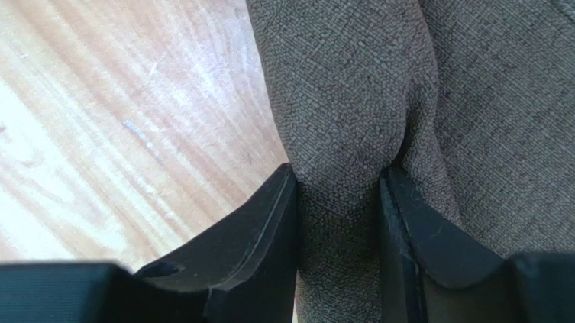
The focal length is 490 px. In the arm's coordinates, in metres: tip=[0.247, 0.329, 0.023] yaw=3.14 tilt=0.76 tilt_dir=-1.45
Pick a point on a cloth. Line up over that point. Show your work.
Cloth: pixel (476, 62)
Where the gripper would land: (334, 177)
Error right in the picture ≈ 0.042 m
Error up in the picture ≈ 0.034 m
Picture right, in the arm's axes = (cos(yaw), sin(yaw)) = (cos(3.14), sin(3.14)) = (-1.000, 0.002)
Picture up, in the arm's axes = (-sin(yaw), cos(yaw)) = (-0.002, -1.000)
Move = error right × picture right + error up × picture up = 0.042 × (-1.000, 0.002) + 0.034 × (-0.002, -1.000) = (-0.042, -0.034) m
Goal = tip + move = (0.247, 0.329) + (-0.042, -0.034) = (0.205, 0.295) m
Distance to move = √((-0.042)² + (-0.034)²) = 0.054 m
Lined up before the move (within 0.02 m)? 0.054 ≥ 0.02, so no
